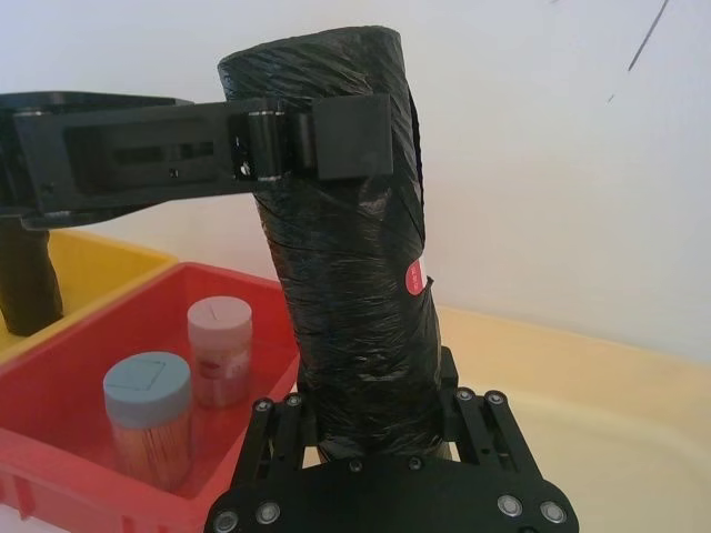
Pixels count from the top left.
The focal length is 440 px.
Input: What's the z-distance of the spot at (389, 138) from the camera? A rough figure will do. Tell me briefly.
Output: The depth of the spot at (389, 138) is 11 centimeters.
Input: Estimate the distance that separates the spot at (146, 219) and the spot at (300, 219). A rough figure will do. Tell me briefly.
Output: The spot at (146, 219) and the spot at (300, 219) sit about 47 centimeters from each other.
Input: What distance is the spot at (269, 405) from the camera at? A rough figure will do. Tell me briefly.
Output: Seen from the camera, the spot at (269, 405) lies at a depth of 15 centimeters.
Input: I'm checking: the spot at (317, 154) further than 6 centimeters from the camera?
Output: yes
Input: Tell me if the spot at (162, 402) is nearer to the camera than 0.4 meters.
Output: yes
